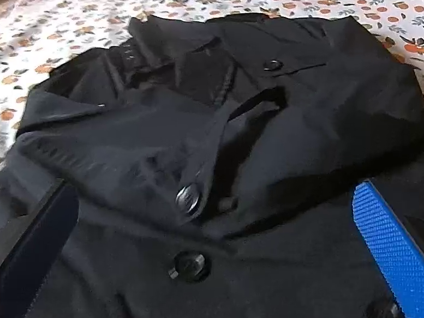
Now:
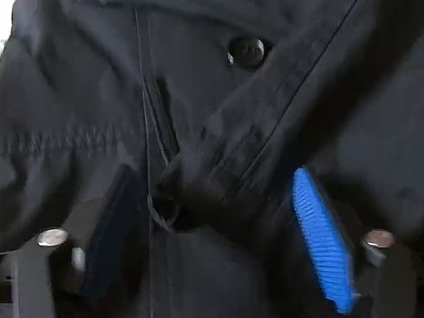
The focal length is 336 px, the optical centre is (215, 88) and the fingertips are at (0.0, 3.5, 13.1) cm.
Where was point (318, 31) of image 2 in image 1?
[253, 246]
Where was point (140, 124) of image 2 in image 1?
out of view
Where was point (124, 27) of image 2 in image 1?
[84, 240]
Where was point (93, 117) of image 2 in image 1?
out of view
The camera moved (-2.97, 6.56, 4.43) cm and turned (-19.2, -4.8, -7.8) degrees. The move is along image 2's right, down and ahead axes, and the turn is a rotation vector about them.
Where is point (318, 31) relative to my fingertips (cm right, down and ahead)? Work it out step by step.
Same point in image 1: (253, 246)
Lens distortion: too large to triangulate
Estimated depth ≈ 15.5 cm
Right of the camera ≈ 5.0 cm
Down from the camera ≈ -2.7 cm
Offset = (right, down, depth) - fingertips = (5.0, -2.7, 15.5) - (0.0, 3.5, 13.1) = (5.0, -6.2, 2.4) cm
Would the fingertips close on that exact spot? no
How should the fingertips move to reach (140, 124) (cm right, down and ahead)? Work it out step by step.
Same point in image 1: out of view, so can't triangulate
Estimated depth ≈ 16.6 cm
Right of the camera = (x - centre x) × depth / focal length = (140 - 215) × 16.6 / 336 = -3.7 cm
Down from the camera = (y - centre y) × depth / focal length = (124 - 88) × 16.6 / 336 = 1.8 cm
Offset = (right, down, depth) - fingertips = (-3.7, 1.8, 16.6) - (0.0, 3.5, 13.1) = (-3.7, -1.7, 3.5) cm
Would the fingertips close on that exact spot? no
